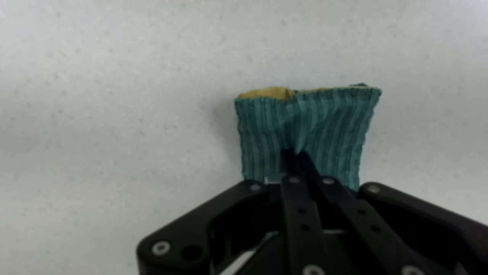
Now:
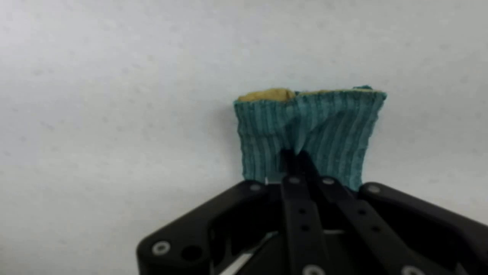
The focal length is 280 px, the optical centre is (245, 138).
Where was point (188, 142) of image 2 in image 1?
[92, 137]
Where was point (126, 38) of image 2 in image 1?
[57, 25]
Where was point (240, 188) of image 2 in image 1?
on the gripper
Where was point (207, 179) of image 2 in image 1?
[102, 176]
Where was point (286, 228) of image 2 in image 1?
on the gripper
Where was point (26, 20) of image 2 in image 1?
out of view
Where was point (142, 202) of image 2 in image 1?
[32, 181]
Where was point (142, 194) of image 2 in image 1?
[35, 173]
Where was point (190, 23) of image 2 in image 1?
[121, 31]
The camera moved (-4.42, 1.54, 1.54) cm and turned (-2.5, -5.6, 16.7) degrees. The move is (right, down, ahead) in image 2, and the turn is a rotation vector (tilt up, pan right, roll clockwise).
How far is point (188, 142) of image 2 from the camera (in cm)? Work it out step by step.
In image 1: (92, 137)
Lens distortion: small
Corrected for the turn = (92, 137) rotated by (2.5, 5.6, -16.7) degrees = (130, 163)
Disparity in x = 130 - 188 = -58 px
Pixels from centre = 130 - 245 = -115 px
Depth = (focal length * move right - pixels from centre * move ahead) / disparity = (280 * (-4.42) - (-115) * 1.54) / (-58) = (-1237.6 - (-177.1)) / (-58) = -1060.5 / (-58) = 18.3 cm
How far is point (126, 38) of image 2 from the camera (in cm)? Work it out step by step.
In image 1: (57, 25)
Lens distortion: small
Corrected for the turn = (57, 25) rotated by (2.5, 5.6, -16.7) degrees = (67, 71)
Disparity in x = 67 - 126 = -59 px
Pixels from centre = 67 - 245 = -178 px
Depth = (focal length * move right - pixels from centre * move ahead) / disparity = (280 * (-4.42) - (-178) * 1.54) / (-59) = (-1237.6 - (-274.12)) / (-59) = -963.48 / (-59) = 16.3 cm
